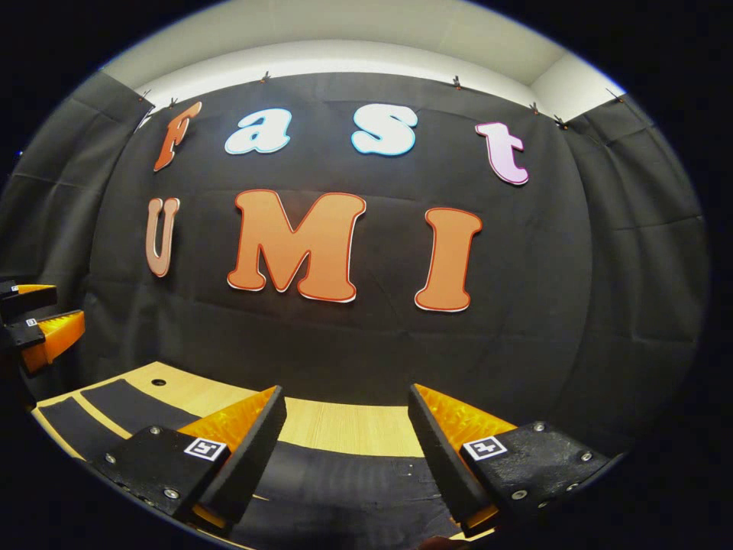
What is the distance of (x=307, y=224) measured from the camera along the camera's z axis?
0.584 metres

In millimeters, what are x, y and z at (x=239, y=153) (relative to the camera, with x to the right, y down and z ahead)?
(-379, -432, 587)

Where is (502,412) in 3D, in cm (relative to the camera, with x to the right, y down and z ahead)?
(50.6, 55.1, 64.4)

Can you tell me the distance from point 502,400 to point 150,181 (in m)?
1.560

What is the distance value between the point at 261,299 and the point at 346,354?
0.937ft

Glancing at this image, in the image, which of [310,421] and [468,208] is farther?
[468,208]

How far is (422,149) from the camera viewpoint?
60.0 cm

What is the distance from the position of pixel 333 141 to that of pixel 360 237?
1.095 feet

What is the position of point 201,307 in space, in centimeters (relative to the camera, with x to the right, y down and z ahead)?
(-49.0, 10.9, 60.3)

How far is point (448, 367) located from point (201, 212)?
0.907m

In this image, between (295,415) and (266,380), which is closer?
(295,415)

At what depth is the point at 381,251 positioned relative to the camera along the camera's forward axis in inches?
23.80

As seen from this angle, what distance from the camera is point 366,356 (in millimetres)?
629

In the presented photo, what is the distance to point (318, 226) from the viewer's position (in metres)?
0.585

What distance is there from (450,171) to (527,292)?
46.5 centimetres

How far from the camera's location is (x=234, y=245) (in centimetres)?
59.1

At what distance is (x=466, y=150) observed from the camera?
60.4 centimetres

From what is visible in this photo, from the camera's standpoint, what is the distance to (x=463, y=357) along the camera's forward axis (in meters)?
0.648

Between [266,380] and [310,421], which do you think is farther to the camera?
[266,380]

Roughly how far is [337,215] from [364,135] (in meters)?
0.300

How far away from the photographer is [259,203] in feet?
1.900
